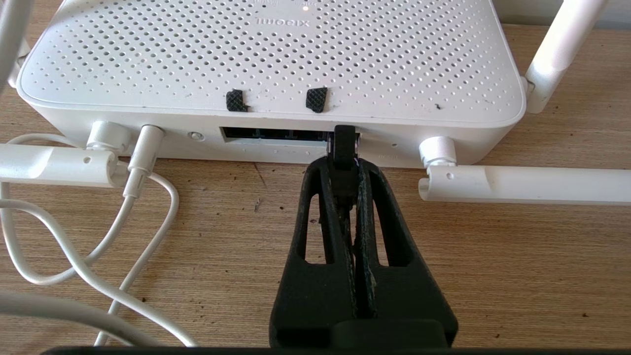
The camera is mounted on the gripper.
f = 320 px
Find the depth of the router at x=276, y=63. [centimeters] 12.7
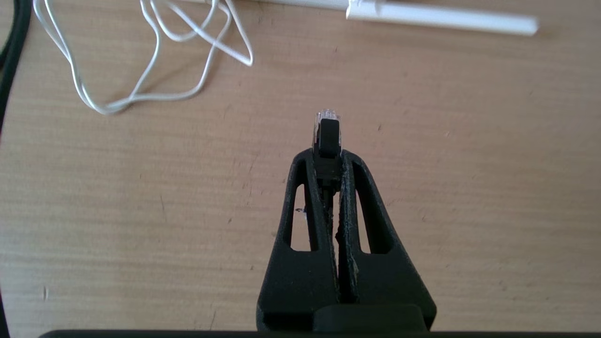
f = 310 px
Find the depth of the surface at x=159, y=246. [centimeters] 21.7
